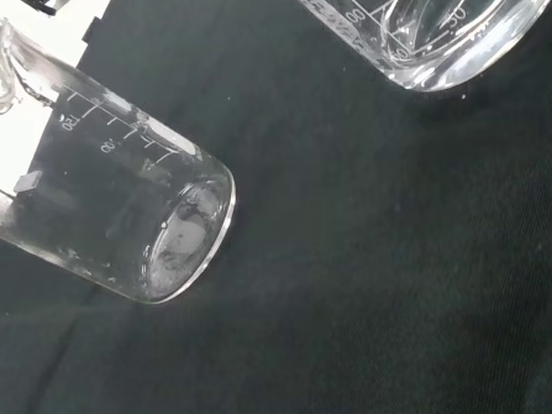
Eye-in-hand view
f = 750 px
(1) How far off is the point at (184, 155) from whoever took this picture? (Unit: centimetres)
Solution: 27.7 cm
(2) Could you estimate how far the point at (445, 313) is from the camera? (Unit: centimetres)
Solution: 17.3 cm
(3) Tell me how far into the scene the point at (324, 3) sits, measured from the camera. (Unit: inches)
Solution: 7.9 in
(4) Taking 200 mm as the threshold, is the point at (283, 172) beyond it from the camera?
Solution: yep
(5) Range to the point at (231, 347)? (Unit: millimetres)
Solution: 236 mm
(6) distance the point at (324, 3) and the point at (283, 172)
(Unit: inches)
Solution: 3.1 in
